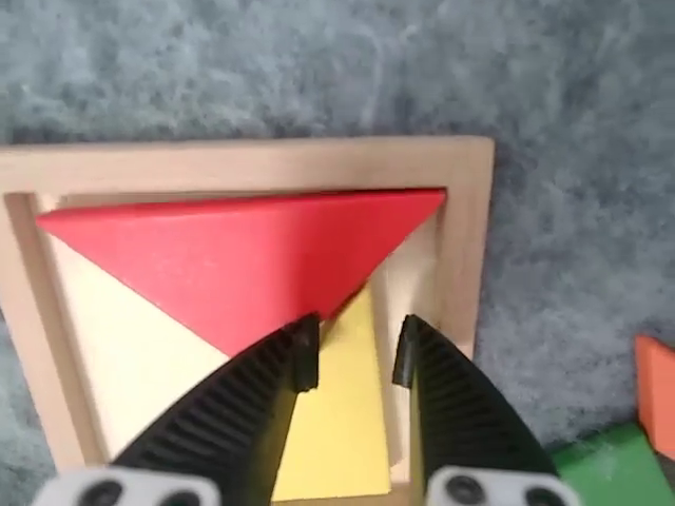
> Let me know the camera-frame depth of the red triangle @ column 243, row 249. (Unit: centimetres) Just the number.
11.6
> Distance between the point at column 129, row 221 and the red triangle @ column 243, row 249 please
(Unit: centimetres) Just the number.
2.7
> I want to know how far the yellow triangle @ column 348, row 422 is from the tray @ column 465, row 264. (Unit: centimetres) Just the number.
5.4
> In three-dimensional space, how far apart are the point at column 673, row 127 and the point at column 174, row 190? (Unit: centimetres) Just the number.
11.5
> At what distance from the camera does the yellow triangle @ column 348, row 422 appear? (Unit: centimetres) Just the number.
13.1
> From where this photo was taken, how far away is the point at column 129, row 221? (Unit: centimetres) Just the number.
11.3
